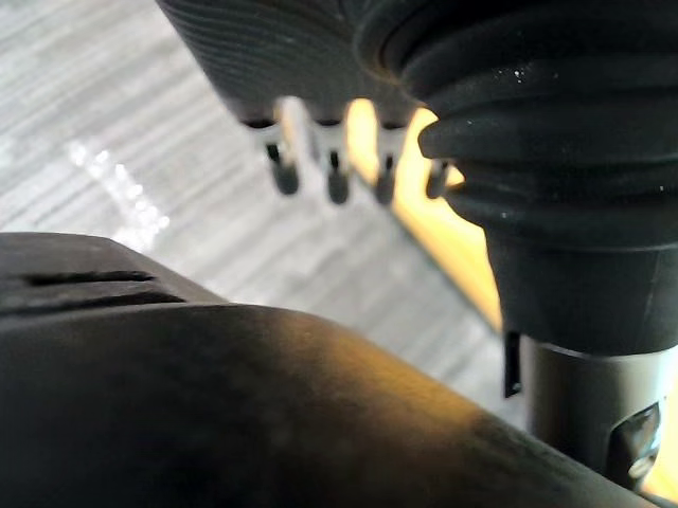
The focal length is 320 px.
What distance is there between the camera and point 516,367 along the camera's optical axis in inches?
4.03

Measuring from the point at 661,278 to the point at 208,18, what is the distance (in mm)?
110

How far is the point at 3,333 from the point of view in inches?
2.66

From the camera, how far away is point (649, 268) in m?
0.062

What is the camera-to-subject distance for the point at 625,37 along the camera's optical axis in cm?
4.5

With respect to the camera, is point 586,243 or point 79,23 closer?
point 586,243

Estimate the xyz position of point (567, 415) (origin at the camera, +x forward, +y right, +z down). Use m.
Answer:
(0.095, 0.065, 0.045)

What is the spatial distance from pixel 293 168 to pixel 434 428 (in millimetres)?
133

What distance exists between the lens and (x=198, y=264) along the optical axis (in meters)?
0.574

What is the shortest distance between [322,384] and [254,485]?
0.027 metres

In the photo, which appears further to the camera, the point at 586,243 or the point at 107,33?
the point at 107,33

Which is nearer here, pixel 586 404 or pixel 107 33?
pixel 586 404

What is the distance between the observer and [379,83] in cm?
9.1

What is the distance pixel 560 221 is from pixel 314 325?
0.235ft

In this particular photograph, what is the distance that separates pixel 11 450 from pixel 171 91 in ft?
2.544

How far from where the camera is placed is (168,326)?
0.079m

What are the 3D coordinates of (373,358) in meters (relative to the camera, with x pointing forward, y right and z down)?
(0.095, 0.007, 0.028)

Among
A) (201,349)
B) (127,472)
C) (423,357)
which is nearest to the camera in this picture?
(127,472)

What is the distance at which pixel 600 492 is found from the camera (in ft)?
0.220

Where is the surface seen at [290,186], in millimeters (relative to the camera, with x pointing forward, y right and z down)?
(177, -32, -43)

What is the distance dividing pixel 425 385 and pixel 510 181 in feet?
0.186

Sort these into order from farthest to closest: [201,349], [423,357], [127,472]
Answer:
1. [423,357]
2. [201,349]
3. [127,472]

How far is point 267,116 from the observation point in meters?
0.112
